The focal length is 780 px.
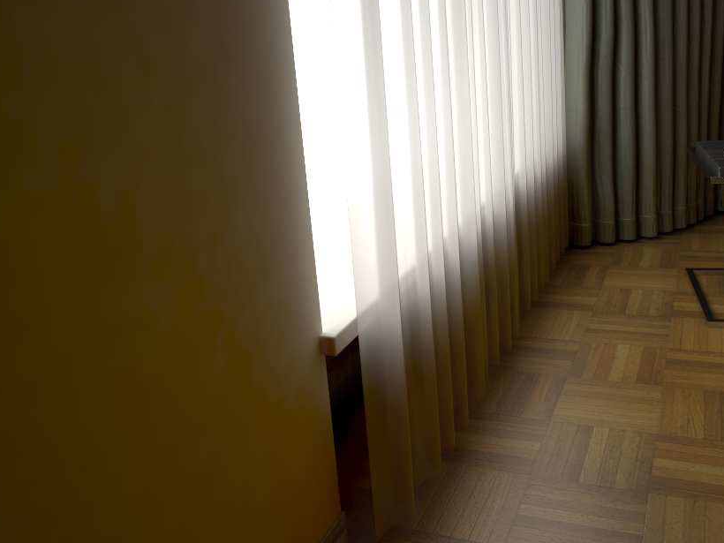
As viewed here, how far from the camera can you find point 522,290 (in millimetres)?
2645

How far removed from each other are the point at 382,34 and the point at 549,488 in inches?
41.3

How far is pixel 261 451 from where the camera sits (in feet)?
4.23

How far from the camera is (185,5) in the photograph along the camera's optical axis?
3.41 ft

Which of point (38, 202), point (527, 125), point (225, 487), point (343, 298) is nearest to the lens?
point (38, 202)

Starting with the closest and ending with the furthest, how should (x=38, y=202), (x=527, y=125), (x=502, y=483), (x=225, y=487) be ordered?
(x=38, y=202), (x=225, y=487), (x=502, y=483), (x=527, y=125)

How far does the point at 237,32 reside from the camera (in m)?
1.16

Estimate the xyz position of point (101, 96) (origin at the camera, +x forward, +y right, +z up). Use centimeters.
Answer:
(91, -30, 20)

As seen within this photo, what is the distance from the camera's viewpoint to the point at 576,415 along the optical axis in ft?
6.72

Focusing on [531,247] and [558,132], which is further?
[558,132]

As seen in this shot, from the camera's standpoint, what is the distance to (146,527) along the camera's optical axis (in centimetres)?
103

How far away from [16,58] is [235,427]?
2.09 ft

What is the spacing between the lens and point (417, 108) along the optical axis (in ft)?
5.06

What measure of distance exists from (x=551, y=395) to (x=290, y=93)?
1252mm

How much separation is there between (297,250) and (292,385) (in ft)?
0.77

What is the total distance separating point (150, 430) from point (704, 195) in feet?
10.5

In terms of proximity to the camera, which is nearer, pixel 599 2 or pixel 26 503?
pixel 26 503

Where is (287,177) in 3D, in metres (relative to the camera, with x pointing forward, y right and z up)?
(1.31, -0.13, 0.16)

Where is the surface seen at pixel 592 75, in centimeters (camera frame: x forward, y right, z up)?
(322, 97, 83)

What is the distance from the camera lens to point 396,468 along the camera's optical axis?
158 cm

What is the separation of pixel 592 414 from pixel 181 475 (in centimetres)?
128

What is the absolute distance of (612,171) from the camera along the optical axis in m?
3.32

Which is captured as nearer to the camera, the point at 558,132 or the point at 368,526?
the point at 368,526
